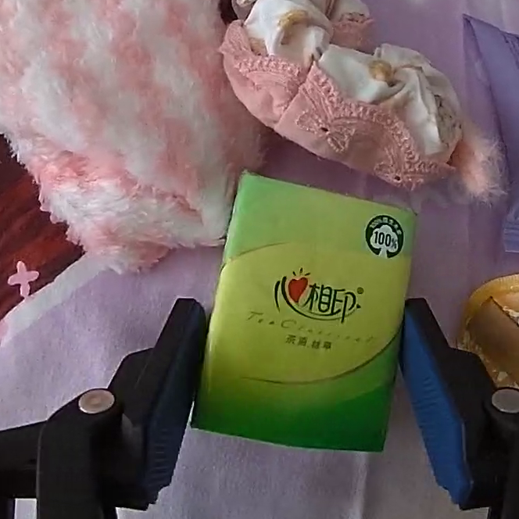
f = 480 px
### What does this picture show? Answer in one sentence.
A robot-style gripper has its jaws on either side of a small green pack, with soft pink and white items nearby on a light purple cloth.

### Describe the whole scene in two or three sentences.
A green and yellow-green pack with Chinese lettering and a red heart sits between two black gripper jaws with blue pads. Above it are a fluffy pink-and-white item and a white and pink fabric item with lacy trim. A pale purple cloth lies underneath, with a purple item and a yellowish item partly visible at the right edge.

### I'm curious how wide the green rectangular tissue pack at pixel <307, 314> is. Measure in cm.
5 centimetres

### How far into the scene is the pink-and-white fluffy towel at pixel <64, 64>, counting from the camera? Measure in cm.
12 centimetres

### Give me the range from the camera to the green rectangular tissue pack at pixel <307, 314>. Measure in cm.
11 centimetres

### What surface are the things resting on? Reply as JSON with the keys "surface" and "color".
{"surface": "cloth", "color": "light purple"}

